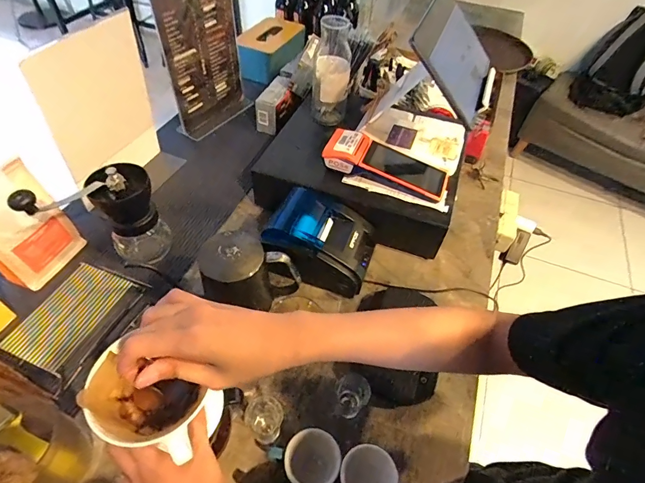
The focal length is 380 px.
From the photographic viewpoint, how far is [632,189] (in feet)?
5.944

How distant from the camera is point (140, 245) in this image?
0.656 meters

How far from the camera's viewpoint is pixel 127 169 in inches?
22.44

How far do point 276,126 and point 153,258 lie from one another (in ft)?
1.368

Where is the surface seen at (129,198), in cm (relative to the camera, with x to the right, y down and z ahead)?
(-29.1, -6.6, 56.9)

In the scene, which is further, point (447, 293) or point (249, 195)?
point (249, 195)

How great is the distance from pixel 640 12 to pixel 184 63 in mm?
1733

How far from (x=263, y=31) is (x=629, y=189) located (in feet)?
5.996

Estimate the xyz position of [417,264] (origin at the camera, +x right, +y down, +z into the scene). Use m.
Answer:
(0.172, 0.043, 0.684)

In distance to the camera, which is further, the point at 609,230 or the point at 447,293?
the point at 609,230

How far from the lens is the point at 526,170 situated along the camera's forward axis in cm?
201.8

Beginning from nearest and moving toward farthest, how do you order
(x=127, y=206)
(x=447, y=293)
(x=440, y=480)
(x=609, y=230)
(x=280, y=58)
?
1. (x=440, y=480)
2. (x=127, y=206)
3. (x=447, y=293)
4. (x=280, y=58)
5. (x=609, y=230)

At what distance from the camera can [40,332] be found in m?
0.522

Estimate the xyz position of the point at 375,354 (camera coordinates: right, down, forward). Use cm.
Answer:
(5.2, 11.0, 36.7)

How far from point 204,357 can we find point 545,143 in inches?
85.36

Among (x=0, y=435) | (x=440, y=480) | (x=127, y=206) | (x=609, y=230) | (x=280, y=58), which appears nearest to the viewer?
(x=0, y=435)

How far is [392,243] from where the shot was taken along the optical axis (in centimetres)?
68.6

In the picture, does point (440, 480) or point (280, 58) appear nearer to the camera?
point (440, 480)

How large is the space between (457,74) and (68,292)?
2.828 feet

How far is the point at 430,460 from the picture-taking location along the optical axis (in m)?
0.486

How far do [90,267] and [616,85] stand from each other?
88.72 inches

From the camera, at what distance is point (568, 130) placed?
6.235 ft

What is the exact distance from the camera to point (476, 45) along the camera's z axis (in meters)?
0.688
